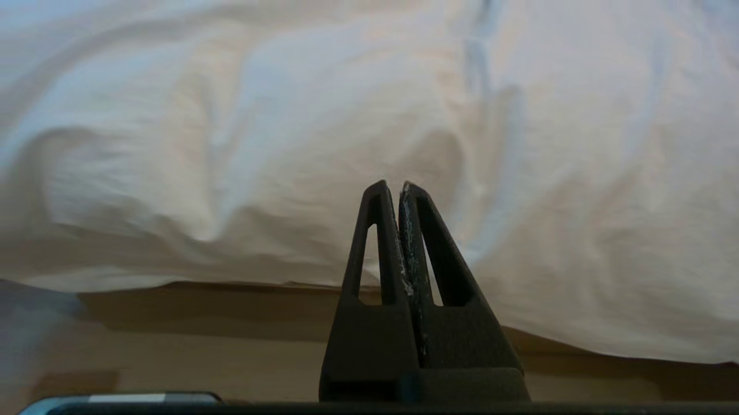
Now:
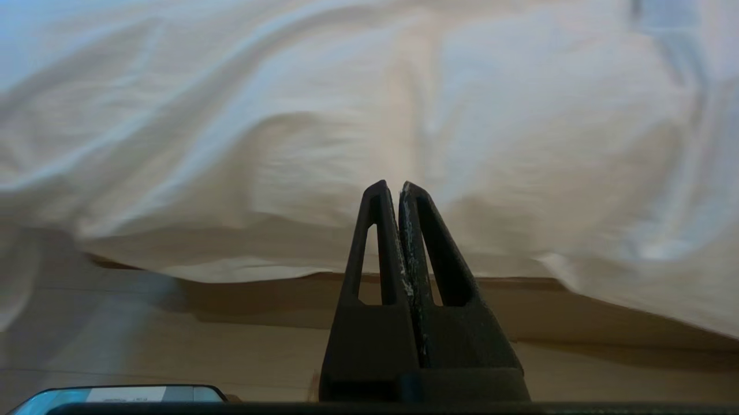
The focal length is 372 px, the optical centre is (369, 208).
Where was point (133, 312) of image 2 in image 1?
[43, 321]
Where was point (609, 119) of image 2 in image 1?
[380, 129]
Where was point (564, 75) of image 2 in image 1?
[345, 85]
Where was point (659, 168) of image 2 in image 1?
[439, 178]
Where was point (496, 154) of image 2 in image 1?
[271, 165]
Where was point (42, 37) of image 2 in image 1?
out of view
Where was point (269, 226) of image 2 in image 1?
[85, 237]
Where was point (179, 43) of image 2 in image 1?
out of view
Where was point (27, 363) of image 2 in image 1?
out of view
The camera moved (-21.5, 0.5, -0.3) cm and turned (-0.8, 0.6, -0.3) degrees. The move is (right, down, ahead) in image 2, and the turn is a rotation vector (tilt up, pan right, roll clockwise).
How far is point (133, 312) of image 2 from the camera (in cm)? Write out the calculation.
Match in image 1: (43, 321)
Lens distortion: small
With the camera's turn undone = (43, 321) rotated by (0.8, -0.6, 0.3) degrees = (37, 315)
Parallax in x = 37 - 133 = -96 px
Pixels from centre = 37 - 369 = -332 px
Depth = (focal length * move right - pixels from centre * move ahead) / parallax = (372 * (-21.5) - (-332) * (-0.3)) / (-96) = (-7998 - 99.6) / (-96) = -8097.6 / (-96) = 84.4 cm
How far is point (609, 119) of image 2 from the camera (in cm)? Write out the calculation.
Match in image 1: (380, 129)
Lens distortion: small
With the camera's turn undone = (380, 129) rotated by (0.8, -0.6, 0.3) degrees = (377, 124)
Parallax in x = 377 - 609 = -232 px
Pixels from centre = 377 - 369 = 8 px
Depth = (focal length * move right - pixels from centre * move ahead) / parallax = (372 * (-21.5) - 8 * (-0.3)) / (-232) = (-7998 - (-2.4)) / (-232) = -7995.6 / (-232) = 34.5 cm
